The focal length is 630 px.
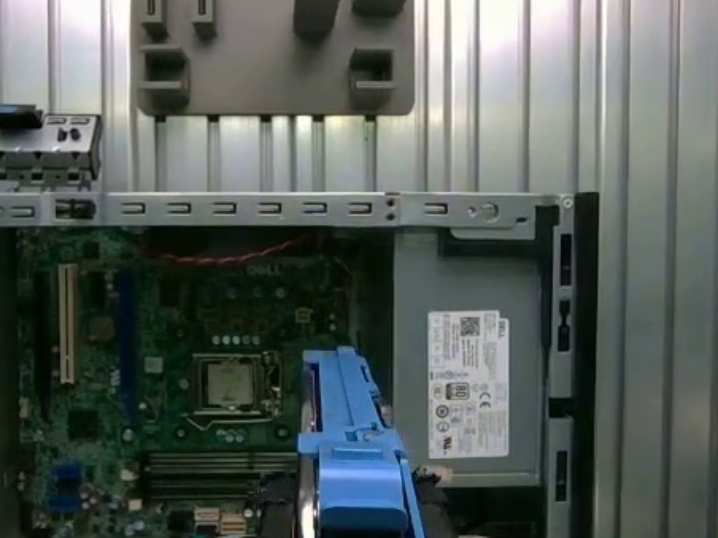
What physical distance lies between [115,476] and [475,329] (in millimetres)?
293

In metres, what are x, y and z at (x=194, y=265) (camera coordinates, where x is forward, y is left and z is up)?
(0.452, 0.120, 0.002)

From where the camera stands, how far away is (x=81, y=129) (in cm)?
33.4

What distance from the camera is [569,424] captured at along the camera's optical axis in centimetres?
33.0

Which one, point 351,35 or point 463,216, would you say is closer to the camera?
point 463,216

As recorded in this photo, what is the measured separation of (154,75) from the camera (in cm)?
43.2

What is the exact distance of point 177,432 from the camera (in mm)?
453

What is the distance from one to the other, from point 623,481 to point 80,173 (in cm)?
46.2

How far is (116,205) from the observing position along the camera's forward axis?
29.4 cm

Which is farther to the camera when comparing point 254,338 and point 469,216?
point 254,338

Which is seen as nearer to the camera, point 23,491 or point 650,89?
point 23,491

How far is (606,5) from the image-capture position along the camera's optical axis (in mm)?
499

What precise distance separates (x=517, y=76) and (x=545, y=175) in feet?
0.26

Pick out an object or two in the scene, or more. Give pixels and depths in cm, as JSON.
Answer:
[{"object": "disk", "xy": [355, 467], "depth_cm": 13.4}, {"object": "motherboard", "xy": [199, 353], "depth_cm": 45.1}]

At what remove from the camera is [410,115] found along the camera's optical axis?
0.48 meters

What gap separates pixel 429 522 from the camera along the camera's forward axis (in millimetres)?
131

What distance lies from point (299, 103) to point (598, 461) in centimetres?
36.3

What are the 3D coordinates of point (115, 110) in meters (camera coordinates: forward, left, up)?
(0.457, 0.183, 0.120)
